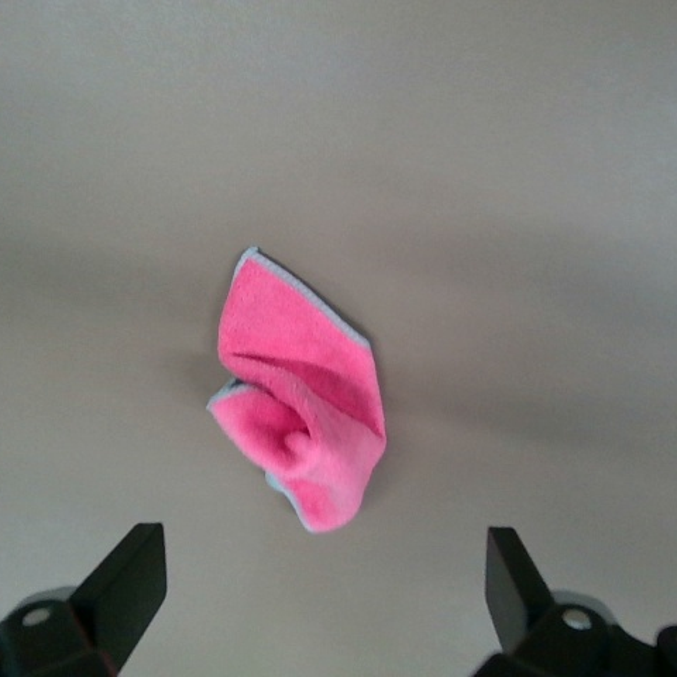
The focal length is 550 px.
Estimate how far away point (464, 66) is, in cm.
30.9
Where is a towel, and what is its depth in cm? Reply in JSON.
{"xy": [302, 415], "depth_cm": 31.5}
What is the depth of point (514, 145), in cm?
32.4
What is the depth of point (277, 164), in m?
0.331
